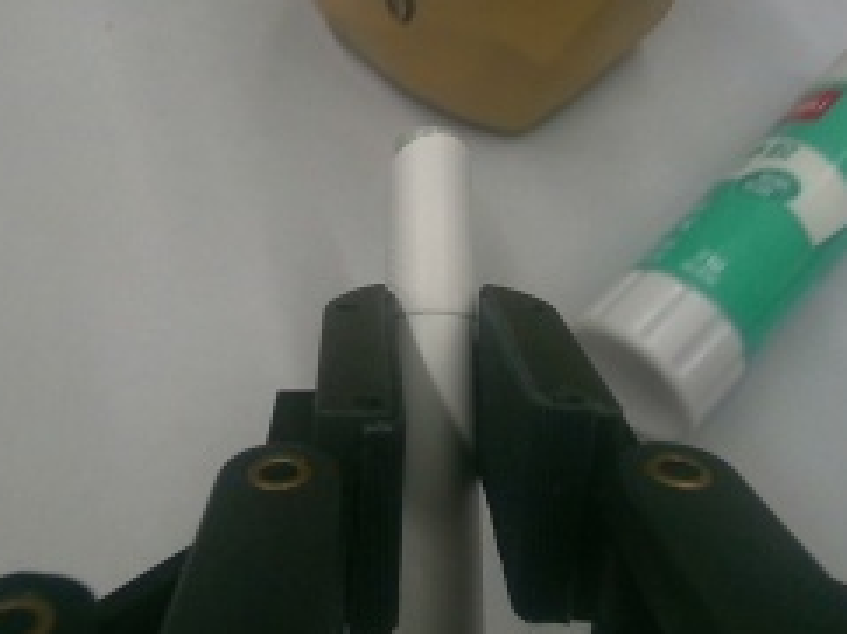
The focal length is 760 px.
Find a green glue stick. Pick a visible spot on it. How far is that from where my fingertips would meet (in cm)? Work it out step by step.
Where the fingertips would meet: pixel (415, 345), depth ≈ 11.2 cm
Green glue stick: pixel (680, 324), depth ≈ 11.5 cm
Ahead = object depth - fingertip depth = 11.5 - 11.2 = 0.3 cm
Right of the fingertips ≈ 4.0 cm
Down from the fingertips ≈ -0.3 cm
Distance = √(ahead² + right² + down²) = √(0.3² + 4.0² + (-0.3)²) = 4.0 cm
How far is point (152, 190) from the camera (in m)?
0.161
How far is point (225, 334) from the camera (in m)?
0.144
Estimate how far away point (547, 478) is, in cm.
6.9
